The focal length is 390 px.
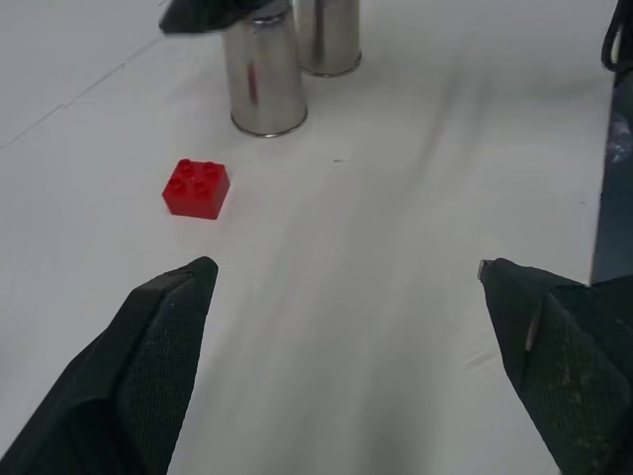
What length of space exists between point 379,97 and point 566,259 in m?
0.18

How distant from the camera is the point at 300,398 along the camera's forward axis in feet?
0.61

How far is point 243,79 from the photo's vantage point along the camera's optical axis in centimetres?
26.6

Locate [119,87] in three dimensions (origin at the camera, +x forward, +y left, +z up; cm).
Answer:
(33.4, 17.1, 13.1)

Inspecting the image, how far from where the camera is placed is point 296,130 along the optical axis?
11.73 inches

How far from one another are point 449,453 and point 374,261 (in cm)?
10.4

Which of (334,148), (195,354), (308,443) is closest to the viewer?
(195,354)

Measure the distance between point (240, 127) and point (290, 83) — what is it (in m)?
0.05

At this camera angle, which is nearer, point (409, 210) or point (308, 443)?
point (308, 443)

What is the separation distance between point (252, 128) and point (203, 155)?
42 millimetres

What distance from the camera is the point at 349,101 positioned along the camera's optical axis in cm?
31.6

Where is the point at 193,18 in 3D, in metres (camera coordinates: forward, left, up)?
(0.183, 0.058, 0.105)

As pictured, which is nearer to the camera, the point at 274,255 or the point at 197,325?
the point at 197,325

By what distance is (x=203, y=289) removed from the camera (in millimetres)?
96

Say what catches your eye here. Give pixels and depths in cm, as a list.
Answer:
- red block [195, 187]: 24.1 cm

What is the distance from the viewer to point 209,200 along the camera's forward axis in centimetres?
23.7

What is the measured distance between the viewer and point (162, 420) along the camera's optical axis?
7.0 centimetres

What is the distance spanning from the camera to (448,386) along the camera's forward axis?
0.19m
